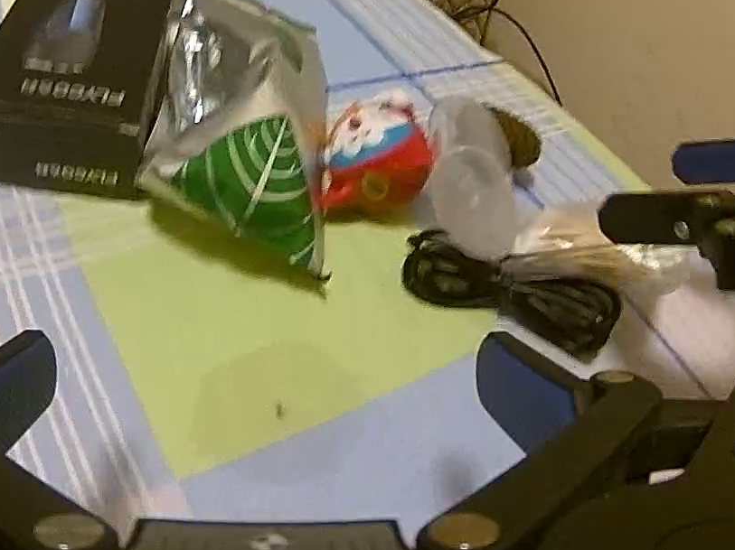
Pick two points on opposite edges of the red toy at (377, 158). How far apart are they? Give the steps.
True size: about 5.4 cm
Opposite edges: (377, 97), (377, 218)
Apparent size = 218 - 97 = 121 px
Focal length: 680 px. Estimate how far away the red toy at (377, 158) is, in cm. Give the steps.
Distance = focal length * true size / apparent size = 680 * 5.4 / 121 = 30.3 cm
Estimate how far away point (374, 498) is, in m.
0.203
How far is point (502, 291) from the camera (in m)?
0.266
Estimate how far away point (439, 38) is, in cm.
45.0
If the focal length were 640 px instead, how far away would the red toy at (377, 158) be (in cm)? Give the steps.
Distance = focal length * true size / apparent size = 640 * 5.4 / 121 = 28.6 cm
